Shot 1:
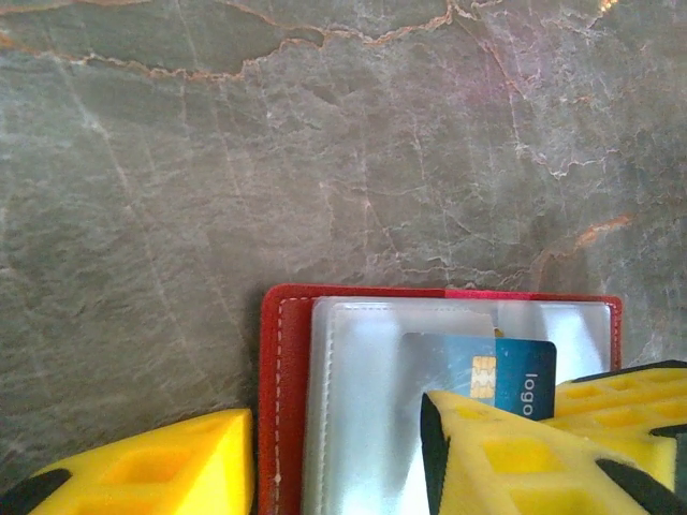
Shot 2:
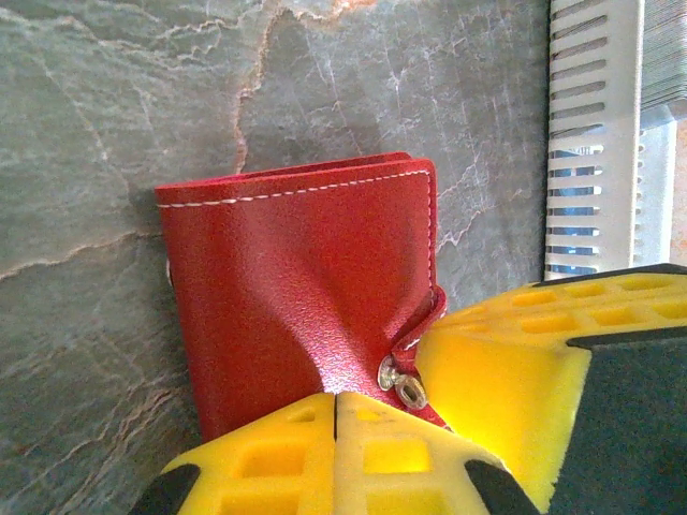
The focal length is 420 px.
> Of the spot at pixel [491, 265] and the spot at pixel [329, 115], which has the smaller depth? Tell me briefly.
the spot at pixel [329, 115]
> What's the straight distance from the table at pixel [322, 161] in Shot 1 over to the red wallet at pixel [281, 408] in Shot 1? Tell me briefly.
The distance is about 2.3 inches.
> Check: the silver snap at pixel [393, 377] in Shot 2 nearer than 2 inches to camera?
No.
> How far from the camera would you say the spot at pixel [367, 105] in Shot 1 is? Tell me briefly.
4.5 inches from the camera.
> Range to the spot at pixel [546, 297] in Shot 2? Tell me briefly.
Around 4.3 inches.
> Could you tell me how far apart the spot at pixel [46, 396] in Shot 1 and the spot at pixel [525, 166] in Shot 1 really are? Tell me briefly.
I'd say 6.1 inches.
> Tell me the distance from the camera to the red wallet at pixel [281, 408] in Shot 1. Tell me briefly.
That's 3.7 inches.
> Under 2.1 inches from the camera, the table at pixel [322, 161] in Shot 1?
No.
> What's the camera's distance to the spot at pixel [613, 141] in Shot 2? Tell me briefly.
Its depth is about 7.4 inches.
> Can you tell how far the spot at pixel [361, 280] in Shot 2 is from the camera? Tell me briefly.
Maybe 3.8 inches.
